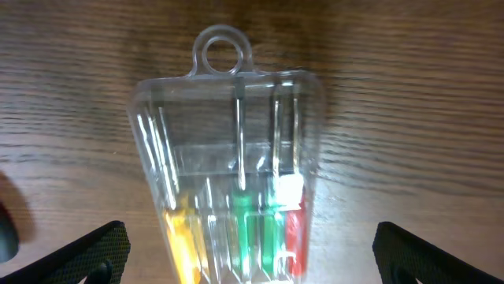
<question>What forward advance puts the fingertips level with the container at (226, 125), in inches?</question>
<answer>1.4 in forward.</answer>
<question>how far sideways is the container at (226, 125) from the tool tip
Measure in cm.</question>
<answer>1.1 cm left, roughly.</answer>
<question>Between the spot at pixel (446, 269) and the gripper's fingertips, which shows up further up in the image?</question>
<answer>In the image, the gripper's fingertips appear further up.</answer>
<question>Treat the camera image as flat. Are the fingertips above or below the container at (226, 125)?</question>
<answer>The fingertips appear below the container at (226, 125) in the camera image.</answer>
